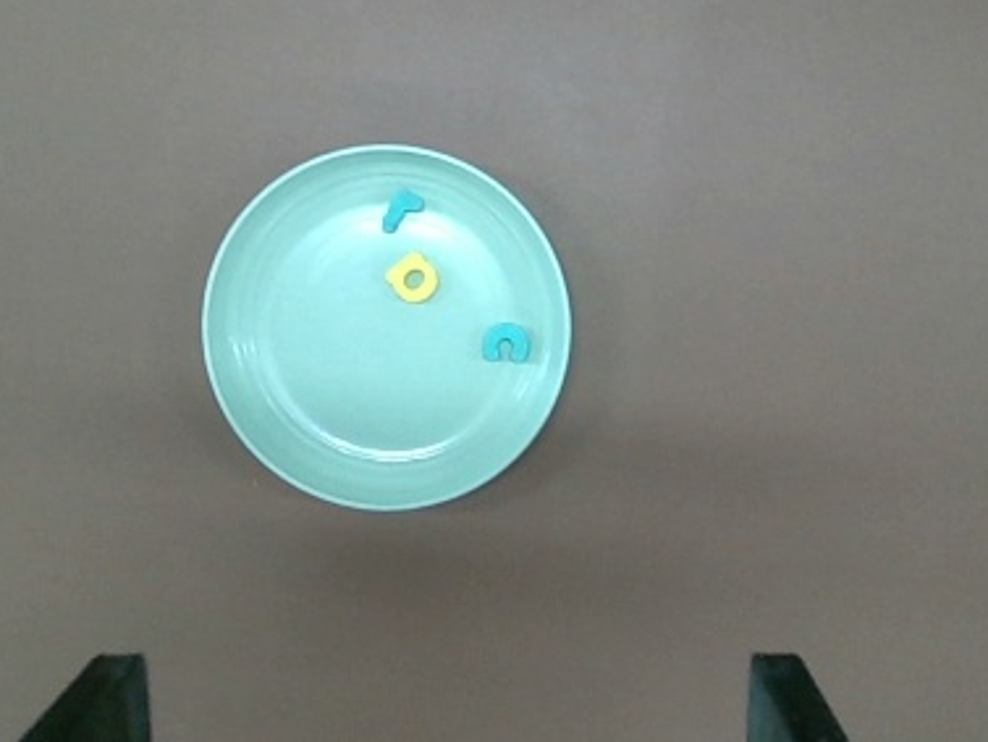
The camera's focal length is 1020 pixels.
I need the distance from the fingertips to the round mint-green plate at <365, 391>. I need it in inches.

~16.3 in

